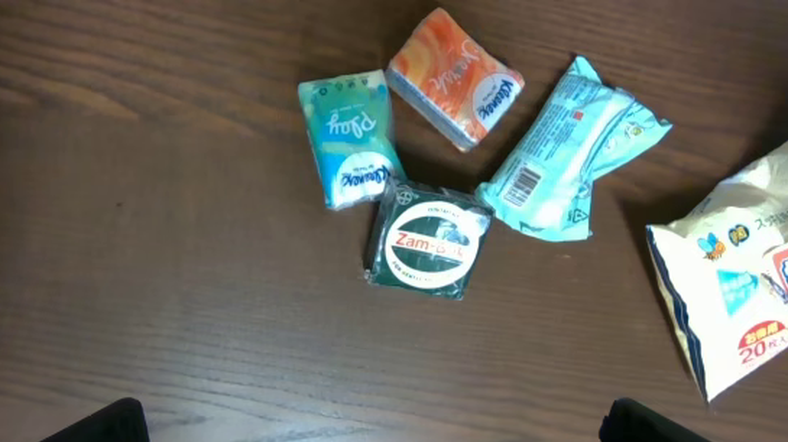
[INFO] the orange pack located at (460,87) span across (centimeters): 7.2
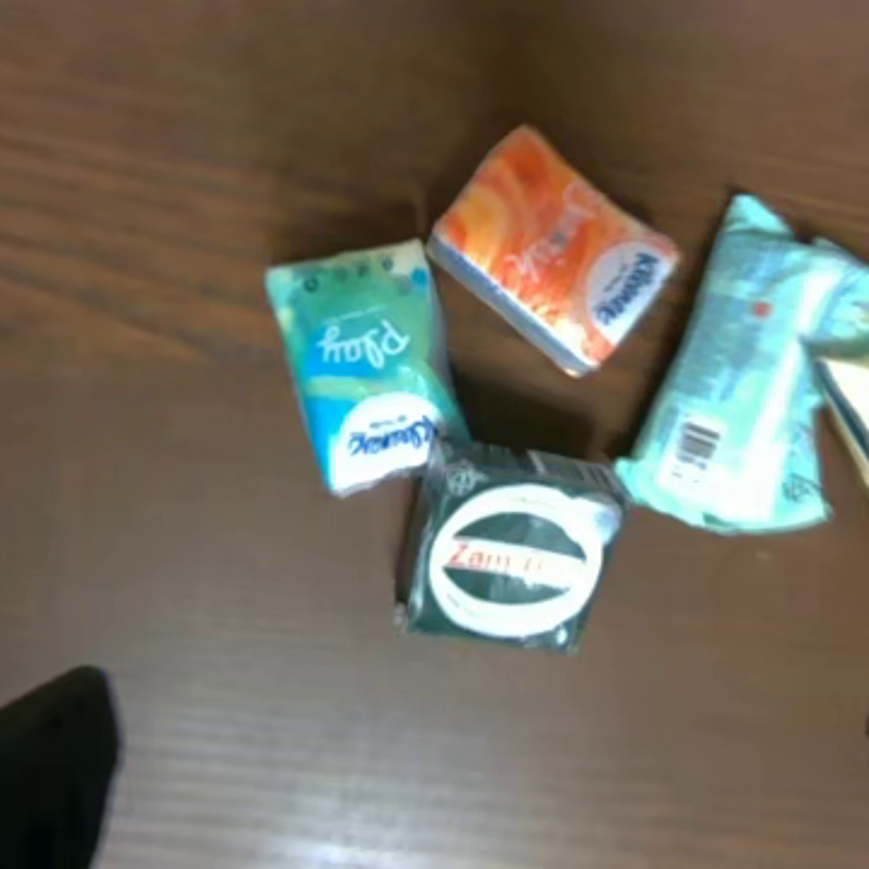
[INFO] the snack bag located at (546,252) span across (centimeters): 7.2
